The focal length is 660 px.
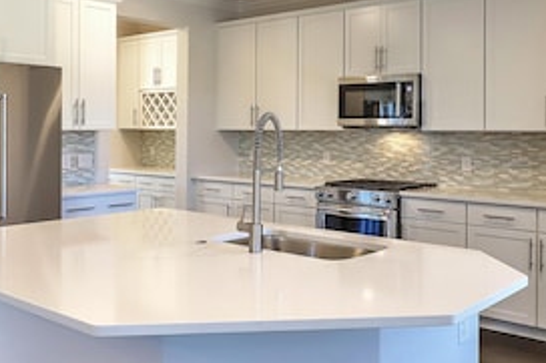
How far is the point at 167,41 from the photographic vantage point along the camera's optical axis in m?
6.72

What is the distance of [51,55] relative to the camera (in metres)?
4.54

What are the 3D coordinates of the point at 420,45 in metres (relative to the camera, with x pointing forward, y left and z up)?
(4.79, -1.11, 1.03)

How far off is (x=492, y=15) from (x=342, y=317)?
3.41 metres

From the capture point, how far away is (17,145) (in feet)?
13.8

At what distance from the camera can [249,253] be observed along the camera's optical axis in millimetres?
2431

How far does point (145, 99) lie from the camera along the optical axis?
23.2 ft

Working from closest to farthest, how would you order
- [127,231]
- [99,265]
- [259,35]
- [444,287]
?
1. [444,287]
2. [99,265]
3. [127,231]
4. [259,35]

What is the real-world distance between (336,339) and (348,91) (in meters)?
3.51

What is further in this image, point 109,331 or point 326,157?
point 326,157

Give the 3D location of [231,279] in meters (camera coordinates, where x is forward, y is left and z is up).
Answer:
(2.01, 0.12, -0.29)

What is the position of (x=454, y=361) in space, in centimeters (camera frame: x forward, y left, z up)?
(228, -63, -62)

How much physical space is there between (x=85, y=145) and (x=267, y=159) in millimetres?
1855

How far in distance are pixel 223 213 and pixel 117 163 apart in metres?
2.02

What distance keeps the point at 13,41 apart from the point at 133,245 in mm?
2385

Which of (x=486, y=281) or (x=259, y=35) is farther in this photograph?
(x=259, y=35)

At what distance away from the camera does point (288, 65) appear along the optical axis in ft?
18.7

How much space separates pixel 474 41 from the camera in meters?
4.48

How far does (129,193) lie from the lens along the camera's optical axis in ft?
16.3

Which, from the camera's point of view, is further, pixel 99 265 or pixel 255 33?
pixel 255 33

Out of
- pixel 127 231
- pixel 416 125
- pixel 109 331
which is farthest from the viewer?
pixel 416 125

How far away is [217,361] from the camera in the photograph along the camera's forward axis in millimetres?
1889

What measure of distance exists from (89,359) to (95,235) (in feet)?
2.58
